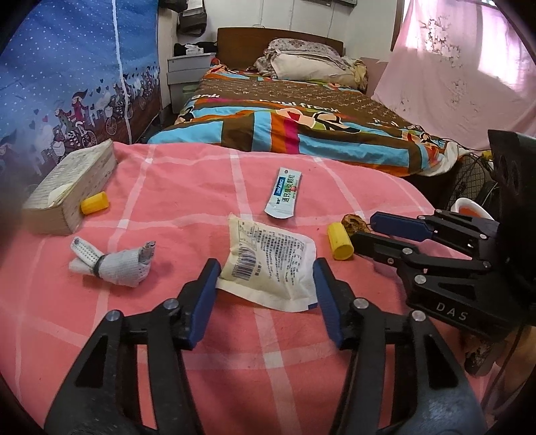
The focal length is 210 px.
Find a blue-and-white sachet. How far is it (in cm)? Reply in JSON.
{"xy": [284, 192], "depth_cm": 18.2}
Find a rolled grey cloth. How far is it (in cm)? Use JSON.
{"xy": [113, 264], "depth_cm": 9.4}
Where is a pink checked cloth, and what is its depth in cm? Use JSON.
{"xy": [229, 343], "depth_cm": 9.1}
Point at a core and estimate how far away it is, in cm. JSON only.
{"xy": [353, 221], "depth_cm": 16.2}
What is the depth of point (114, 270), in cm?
9.3
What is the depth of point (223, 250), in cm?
13.5
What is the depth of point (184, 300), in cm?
7.8
